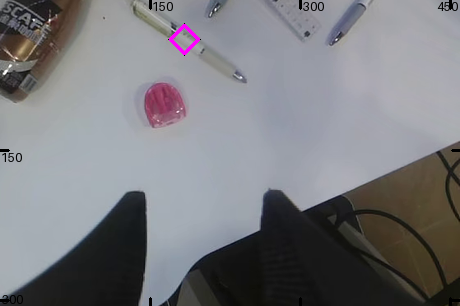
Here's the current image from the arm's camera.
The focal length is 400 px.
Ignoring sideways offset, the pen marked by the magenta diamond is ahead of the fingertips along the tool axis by 29.9 cm.
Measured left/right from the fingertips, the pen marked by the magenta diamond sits 1.7 cm left.
